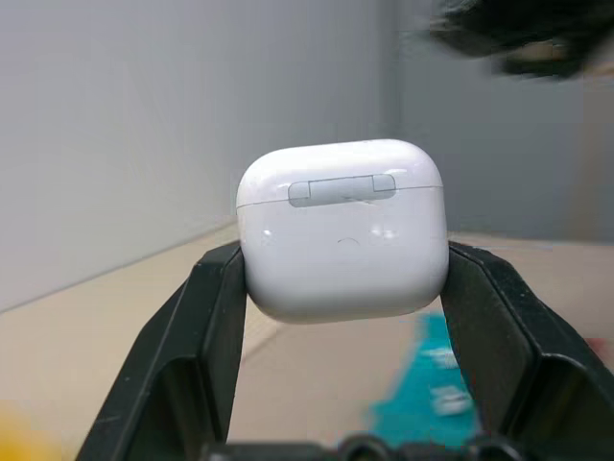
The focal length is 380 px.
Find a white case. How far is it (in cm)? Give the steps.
Location: (343, 239)
Edges: (240, 241), (445, 222)
Size in pixels = √((445 - 240)² + (241 - 222)²) = 206 px
Physical size ≈ 4.9 cm
Distance from the camera = focal length × physical size / size in pixels = 380 × 4.9 / 206 = 9.0 cm
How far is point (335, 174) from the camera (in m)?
0.088
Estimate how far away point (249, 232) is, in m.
0.089
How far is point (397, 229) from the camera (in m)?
0.087
